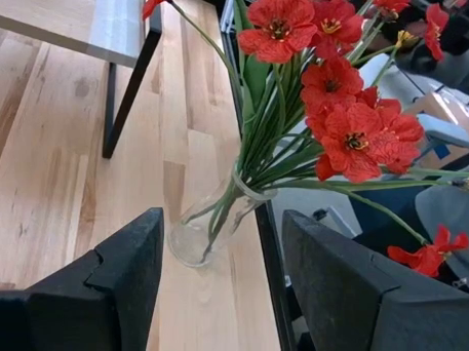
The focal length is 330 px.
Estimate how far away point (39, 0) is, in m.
0.282
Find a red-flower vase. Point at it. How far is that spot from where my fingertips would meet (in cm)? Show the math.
Where the fingertips would meet: pixel (228, 227), depth ≈ 11.0 cm
Red-flower vase: pixel (202, 232), depth ≈ 35.6 cm
Forward = object depth − fingertip depth = 35.6 − 11.0 = 24.6 cm
Right of the fingertips ≈ -0.5 cm
Down from the fingertips ≈ 4.9 cm
Distance = √(forward² + right² + down²) = √(24.6² + (-0.5)² + 4.9²) = 25.1 cm
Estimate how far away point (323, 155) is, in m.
0.169
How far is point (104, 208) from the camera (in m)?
0.365
